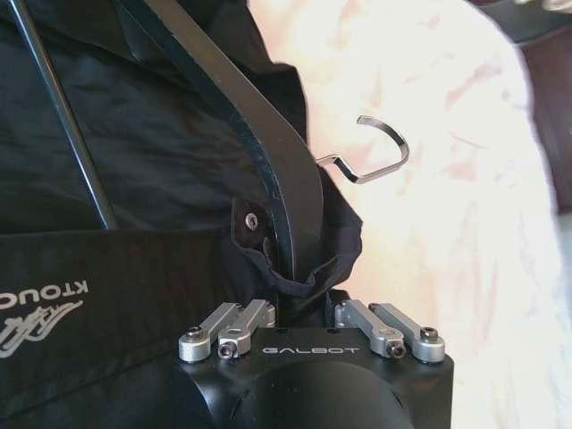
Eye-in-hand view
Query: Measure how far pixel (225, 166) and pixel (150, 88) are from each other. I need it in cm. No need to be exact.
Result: approximately 7 centimetres
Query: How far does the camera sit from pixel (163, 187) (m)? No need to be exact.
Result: approximately 0.23 metres
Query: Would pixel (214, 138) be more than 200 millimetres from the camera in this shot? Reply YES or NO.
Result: YES
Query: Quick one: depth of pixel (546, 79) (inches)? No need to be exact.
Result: approximately 87 inches
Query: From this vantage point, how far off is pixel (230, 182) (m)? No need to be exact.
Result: approximately 0.26 metres
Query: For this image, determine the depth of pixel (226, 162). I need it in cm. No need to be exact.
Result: approximately 26 centimetres
